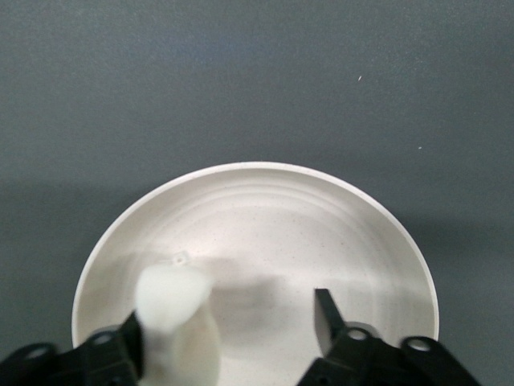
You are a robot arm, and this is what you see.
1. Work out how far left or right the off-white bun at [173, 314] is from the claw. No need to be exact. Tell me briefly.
3cm left or so.
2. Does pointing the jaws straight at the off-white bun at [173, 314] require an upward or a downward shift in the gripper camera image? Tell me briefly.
Up in the wrist-cam view.
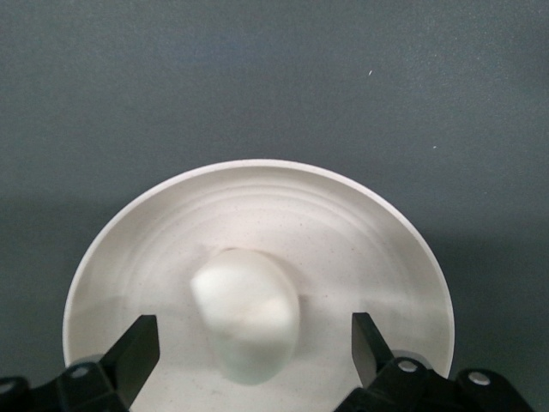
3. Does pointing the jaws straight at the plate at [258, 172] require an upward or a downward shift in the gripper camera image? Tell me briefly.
Up in the wrist-cam view.
